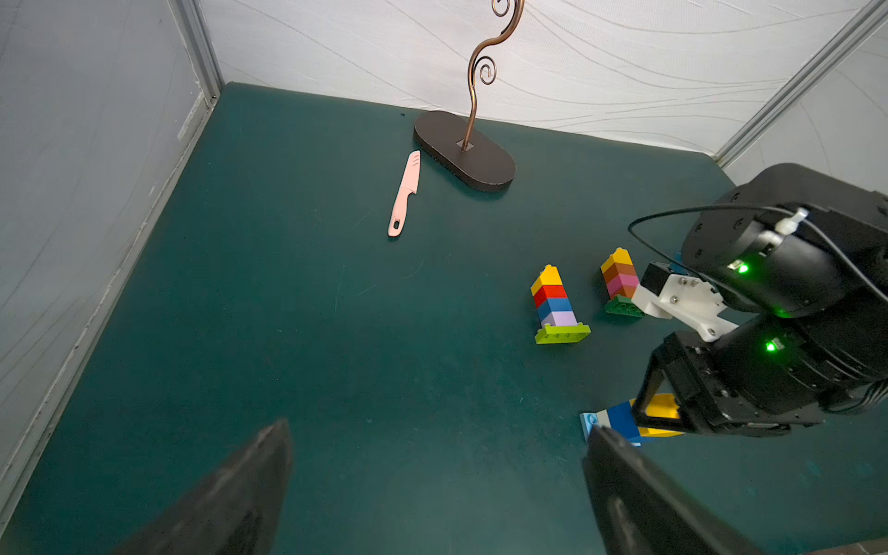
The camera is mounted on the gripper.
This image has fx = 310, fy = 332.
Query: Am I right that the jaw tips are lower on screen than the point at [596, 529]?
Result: no
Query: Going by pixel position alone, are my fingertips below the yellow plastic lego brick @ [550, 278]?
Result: yes
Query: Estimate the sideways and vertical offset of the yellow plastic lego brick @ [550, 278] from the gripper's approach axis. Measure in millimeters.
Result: 155 mm to the right; 117 mm down
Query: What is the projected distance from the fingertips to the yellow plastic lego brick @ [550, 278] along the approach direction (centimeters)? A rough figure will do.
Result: 32 cm
